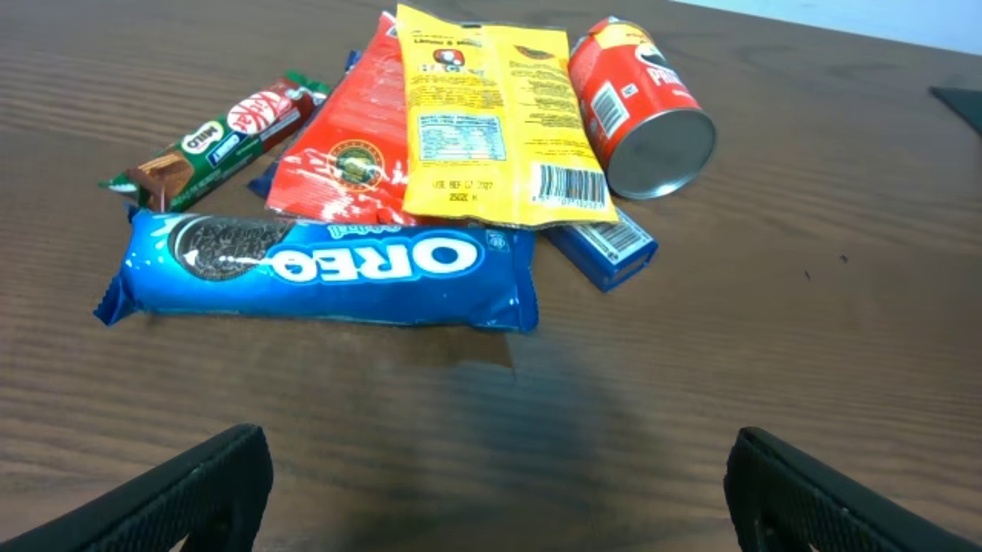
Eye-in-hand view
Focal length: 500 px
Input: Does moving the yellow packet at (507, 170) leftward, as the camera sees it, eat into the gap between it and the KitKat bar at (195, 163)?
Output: yes
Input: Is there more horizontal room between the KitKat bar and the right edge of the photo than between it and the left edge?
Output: yes
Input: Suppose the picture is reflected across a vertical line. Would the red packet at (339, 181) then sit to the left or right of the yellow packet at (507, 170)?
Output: right
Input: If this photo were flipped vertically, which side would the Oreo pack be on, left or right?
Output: left
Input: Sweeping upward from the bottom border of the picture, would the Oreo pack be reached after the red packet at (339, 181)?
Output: no
